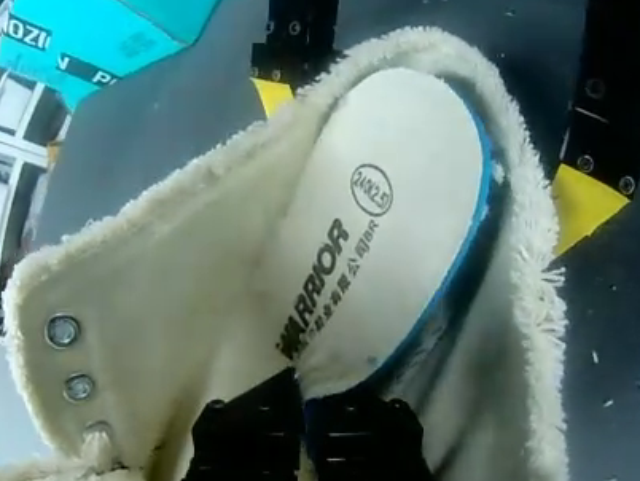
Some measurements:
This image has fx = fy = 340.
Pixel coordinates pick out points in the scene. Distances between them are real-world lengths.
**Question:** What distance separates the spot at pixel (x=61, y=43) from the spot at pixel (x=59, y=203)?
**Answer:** 18.7 centimeters.

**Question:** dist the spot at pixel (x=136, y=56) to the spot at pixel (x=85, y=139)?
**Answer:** 13.3 centimeters.

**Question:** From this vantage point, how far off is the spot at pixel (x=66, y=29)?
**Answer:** 17.7 centimeters.

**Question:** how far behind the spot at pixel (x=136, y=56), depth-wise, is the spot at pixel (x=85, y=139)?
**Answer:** 6.9 centimeters.

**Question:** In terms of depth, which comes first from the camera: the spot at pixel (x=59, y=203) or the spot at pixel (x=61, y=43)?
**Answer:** The spot at pixel (x=61, y=43).

